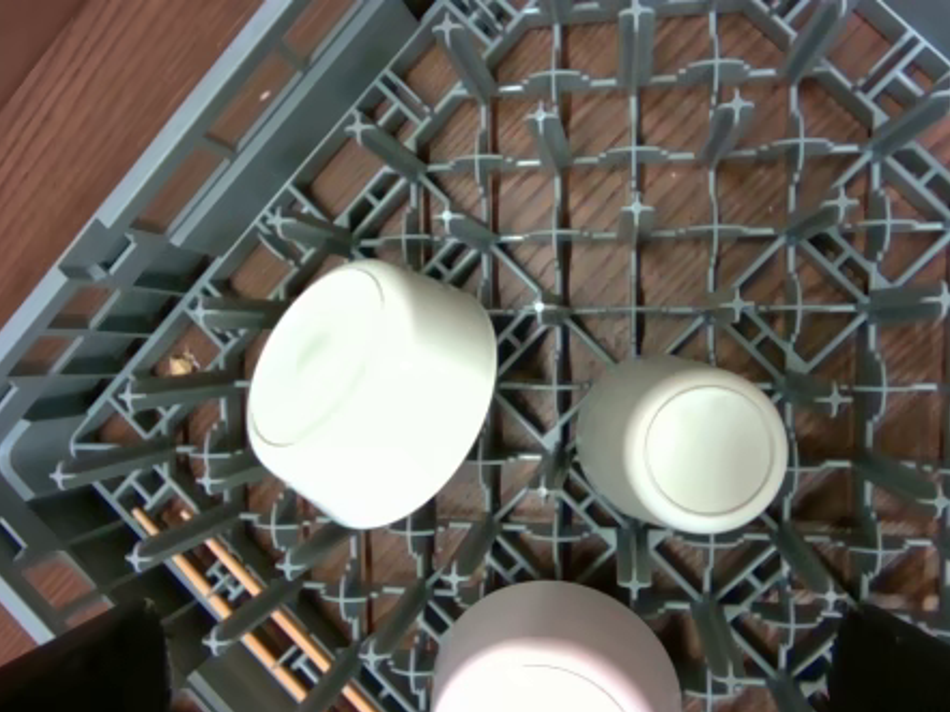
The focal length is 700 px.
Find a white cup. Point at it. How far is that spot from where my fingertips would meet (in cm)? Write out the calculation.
Where the fingertips would meet: pixel (495, 640), depth ≈ 9.5 cm
White cup: pixel (370, 388), depth ≈ 26.2 cm
Ahead = object depth - fingertip depth = 26.2 - 9.5 = 16.7 cm
Right of the fingertips ≈ -4.7 cm
Down from the fingertips ≈ -3.3 cm
Total distance = √(ahead² + right² + down²) = √(16.7² + (-4.7)² + (-3.3)²) = 17.7 cm
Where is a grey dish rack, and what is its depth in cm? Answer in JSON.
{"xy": [80, 442], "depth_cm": 40.4}
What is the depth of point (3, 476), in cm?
36.0
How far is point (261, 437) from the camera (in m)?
0.288
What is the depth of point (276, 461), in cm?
27.9
